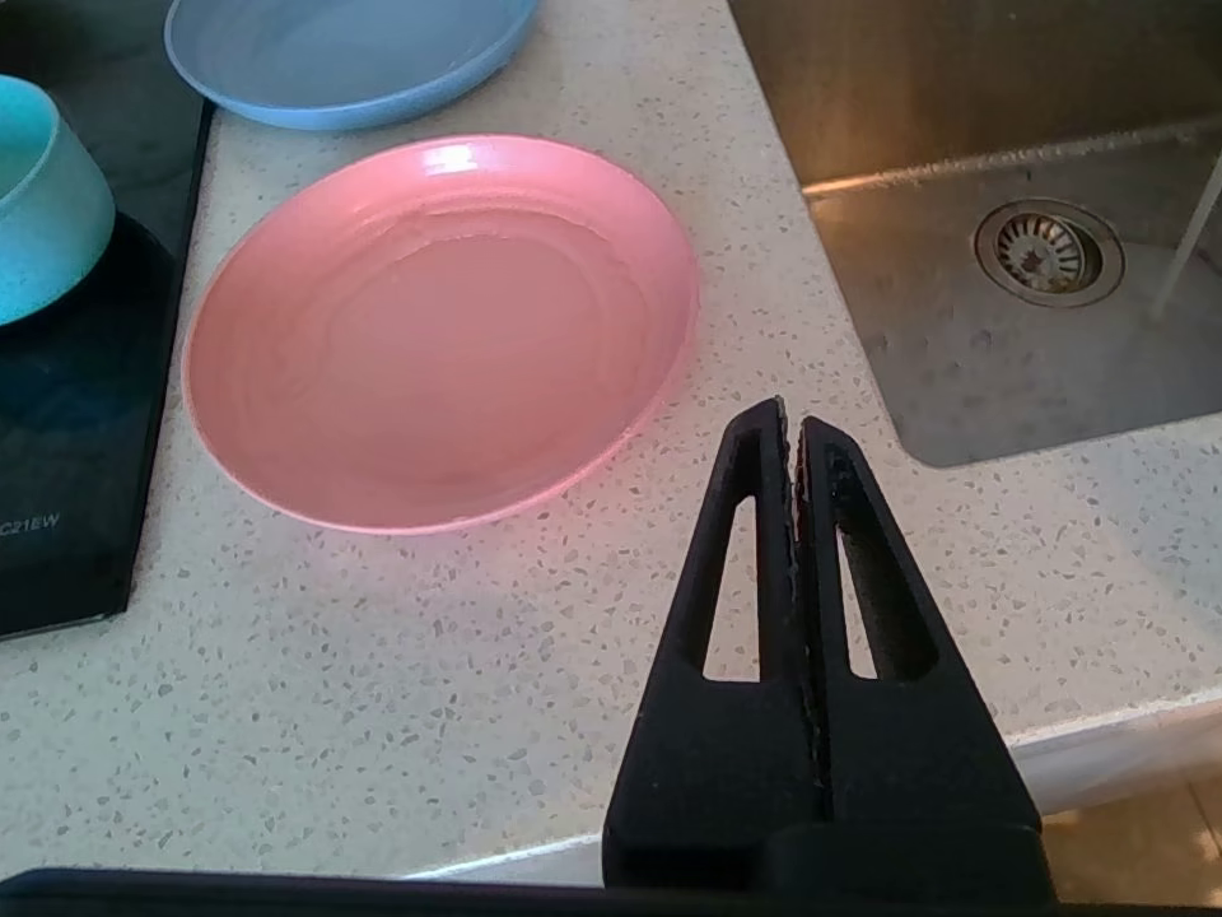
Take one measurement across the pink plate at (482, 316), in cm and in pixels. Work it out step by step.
True span: about 20.9 cm
Edges: (200, 437), (684, 231)
Span in pixels = sqrt((684 - 200)^2 + (437 - 231)^2) = 526 px
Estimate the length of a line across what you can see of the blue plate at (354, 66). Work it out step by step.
True span: about 17.3 cm
Edges: (173, 66), (503, 66)
Span in pixels = 503 - 173 = 330 px
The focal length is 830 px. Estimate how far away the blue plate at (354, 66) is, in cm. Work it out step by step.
Depth = focal length * true span / span in pixels = 830 * 17.3 / 330 = 43.5 cm
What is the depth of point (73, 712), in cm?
27.6
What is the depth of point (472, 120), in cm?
44.0
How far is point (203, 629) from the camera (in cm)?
28.9
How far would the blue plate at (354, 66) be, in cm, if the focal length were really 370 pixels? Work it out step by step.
Depth = focal length * true span / span in pixels = 370 * 17.3 / 330 = 19.4 cm
